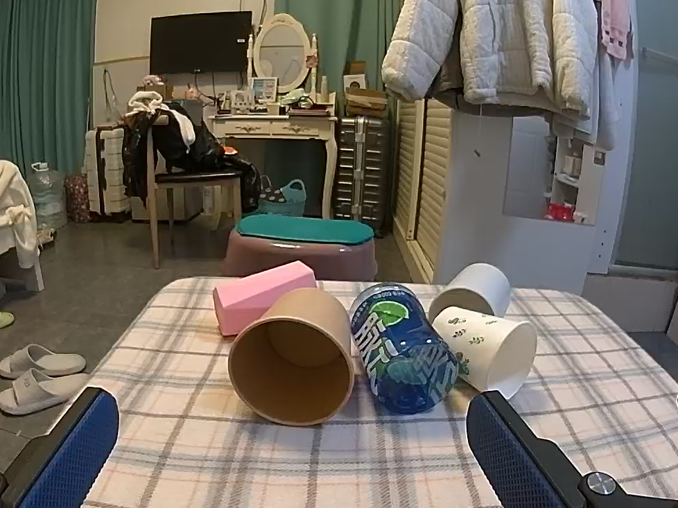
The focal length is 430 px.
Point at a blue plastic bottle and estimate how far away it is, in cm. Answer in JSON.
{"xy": [401, 352], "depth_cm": 29.0}
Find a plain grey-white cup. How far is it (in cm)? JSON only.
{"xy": [474, 288], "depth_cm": 37.3}
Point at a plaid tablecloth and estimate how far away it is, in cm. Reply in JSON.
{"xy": [308, 491], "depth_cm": 24.2}
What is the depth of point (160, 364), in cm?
36.8
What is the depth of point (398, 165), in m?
2.486
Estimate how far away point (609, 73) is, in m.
1.011
